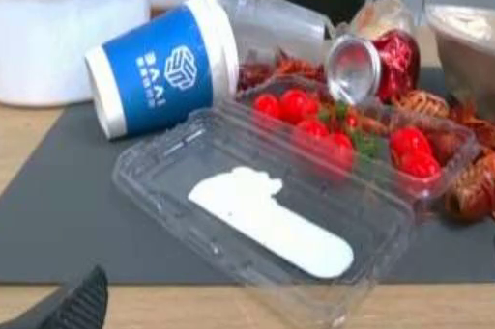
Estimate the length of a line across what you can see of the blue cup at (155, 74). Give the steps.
Real span ≈ 12.4 cm
Opposite edges: (94, 106), (233, 35)
Span in pixels = √((233 − 94)² + (106 − 35)²) = 156 px
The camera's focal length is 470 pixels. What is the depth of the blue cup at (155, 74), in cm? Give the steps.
Distance = focal length × real span / span in pixels = 470 × 12.4 / 156 = 37.4 cm
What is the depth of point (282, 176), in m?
0.33
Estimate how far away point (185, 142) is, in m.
0.36
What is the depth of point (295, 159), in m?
0.33
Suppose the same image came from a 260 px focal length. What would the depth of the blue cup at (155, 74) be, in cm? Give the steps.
Distance = focal length × real span / span in pixels = 260 × 12.4 / 156 = 20.7 cm
